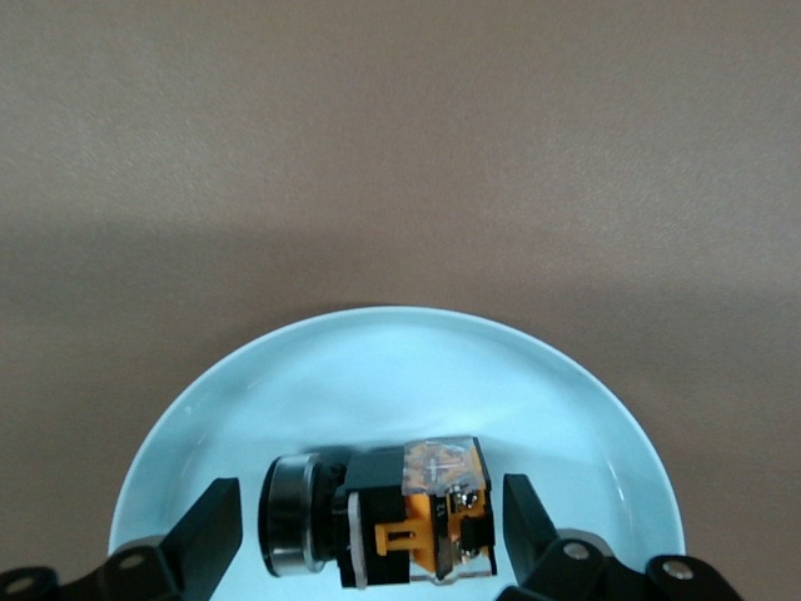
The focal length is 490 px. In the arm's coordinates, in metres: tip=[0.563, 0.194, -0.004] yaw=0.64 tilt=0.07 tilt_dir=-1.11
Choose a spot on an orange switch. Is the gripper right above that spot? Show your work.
Orange switch: pixel (413, 512)
Going straight down, the gripper lands at: (374, 489)
Offset right in the image: about 0.013 m
Offset up in the image: about 0.010 m (as if seen from straight overhead; perspective puts the point's pixel below the landing spot)
Image right, in the arm's axes = (cos(yaw), sin(yaw)) = (cos(0.64), sin(0.64)) = (0.802, 0.597)
Image up, in the arm's axes = (-sin(yaw), cos(yaw)) = (-0.597, 0.802)
Move = offset right * image right + offset up * image up = 0.013 * (0.802, 0.597) + 0.010 * (-0.597, 0.802) = (0.004, 0.016) m
Target = tip + move = (0.563, 0.194) + (0.004, 0.016) = (0.567, 0.210) m
Length of the move = sqrt(0.004^2 + 0.016^2) = 0.016 m
Lined up (within 0.02 m)? 0.016 < 0.02, so yes
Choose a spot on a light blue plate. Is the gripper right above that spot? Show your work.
Light blue plate: pixel (413, 369)
Going straight down, the gripper lands at: (374, 489)
Offset right in the image: about 0.013 m
Offset up in the image: about 0.041 m
Image right, in the arm's axes = (cos(yaw), sin(yaw)) = (cos(0.64), sin(0.64)) = (0.802, 0.597)
Image up, in the arm's axes = (-sin(yaw), cos(yaw)) = (-0.597, 0.802)
Move = offset right * image right + offset up * image up = 0.013 * (0.802, 0.597) + 0.041 * (-0.597, 0.802) = (-0.014, 0.041) m
Target = tip + move = (0.563, 0.194) + (-0.014, 0.041) = (0.549, 0.235) m
Length of the move = sqrt((-0.014)^2 + 0.041^2) = 0.043 m
Lined up (within 0.02 m)? 0.043 >= 0.02, so no
